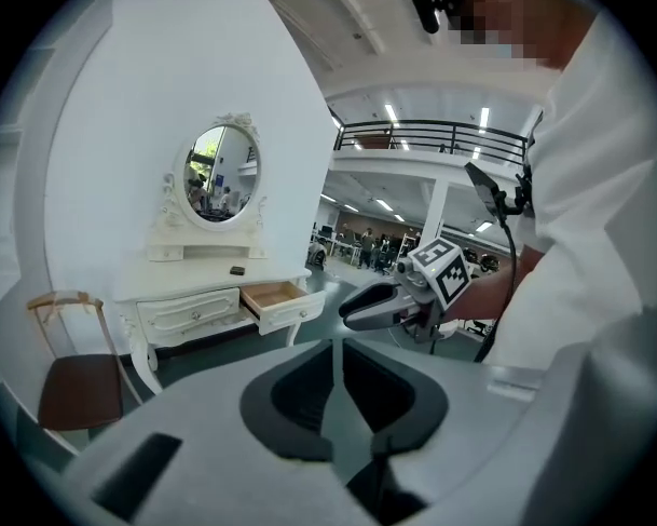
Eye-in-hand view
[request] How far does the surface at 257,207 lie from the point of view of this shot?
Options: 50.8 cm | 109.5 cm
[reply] 109.5 cm
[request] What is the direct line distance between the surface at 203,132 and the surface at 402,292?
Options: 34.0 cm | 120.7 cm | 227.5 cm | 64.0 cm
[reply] 120.7 cm
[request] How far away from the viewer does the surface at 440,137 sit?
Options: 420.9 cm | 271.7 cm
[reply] 271.7 cm
